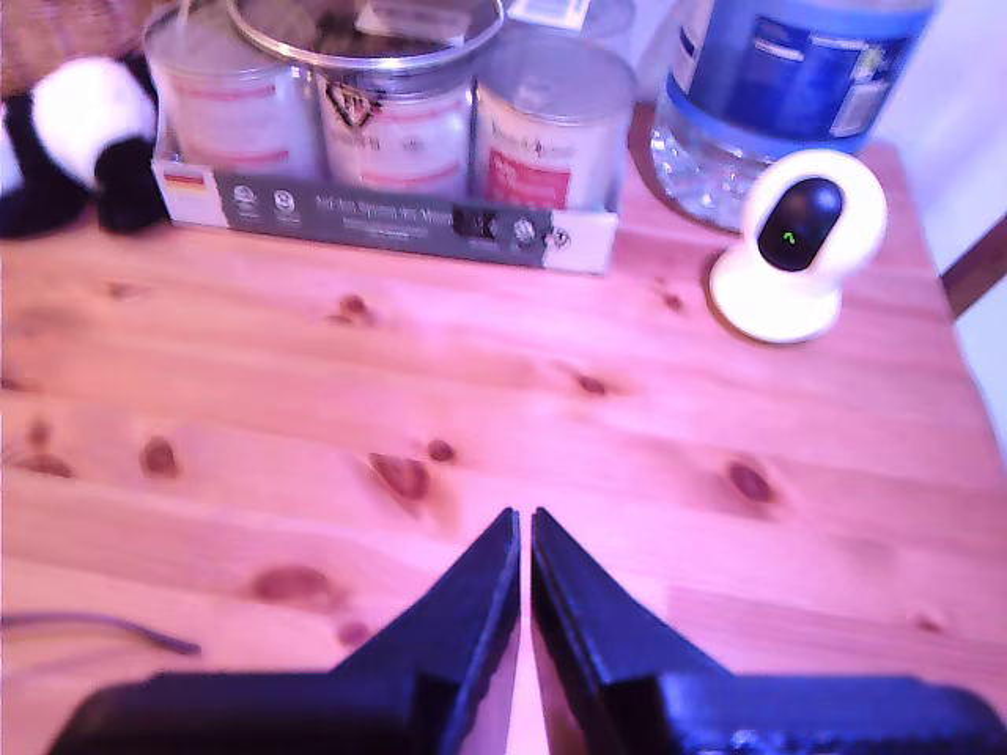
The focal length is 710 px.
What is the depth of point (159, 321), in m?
0.448
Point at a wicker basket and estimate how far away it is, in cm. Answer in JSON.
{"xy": [47, 32], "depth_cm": 48.5}
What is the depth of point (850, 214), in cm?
41.0
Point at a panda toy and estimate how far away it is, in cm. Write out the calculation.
Position in the image: (79, 134)
Edge pixels: (74, 61), (82, 212)
Size in the image = √((82 − 74)² + (212 − 61)²) = 151 px
Actual size ≈ 10.0 cm
Distance from the camera = focal length × actual size / size in the image = 710 × 10.0 / 151 = 47.0 cm
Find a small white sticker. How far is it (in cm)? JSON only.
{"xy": [449, 24], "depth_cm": 46.6}
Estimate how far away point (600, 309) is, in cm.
49.1
